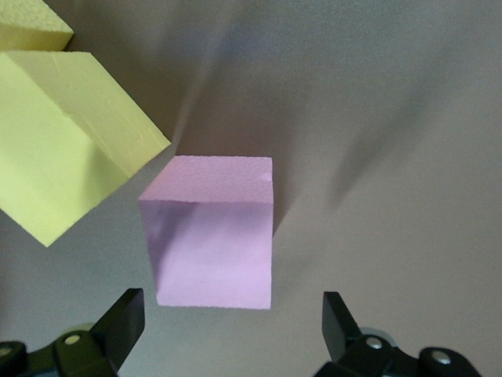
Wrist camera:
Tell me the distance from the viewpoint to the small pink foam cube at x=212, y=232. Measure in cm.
13.3
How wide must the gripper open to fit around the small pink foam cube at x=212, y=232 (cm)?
5.7
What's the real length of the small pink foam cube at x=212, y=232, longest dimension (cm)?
8.2
